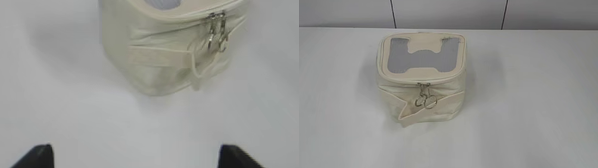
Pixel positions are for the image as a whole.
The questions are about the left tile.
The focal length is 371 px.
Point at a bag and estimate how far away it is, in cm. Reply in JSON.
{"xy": [149, 42], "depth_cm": 43.0}
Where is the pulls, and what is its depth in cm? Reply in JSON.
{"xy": [212, 33], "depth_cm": 44.4}
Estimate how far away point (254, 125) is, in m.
0.468
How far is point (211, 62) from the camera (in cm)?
47.3
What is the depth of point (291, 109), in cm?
48.8
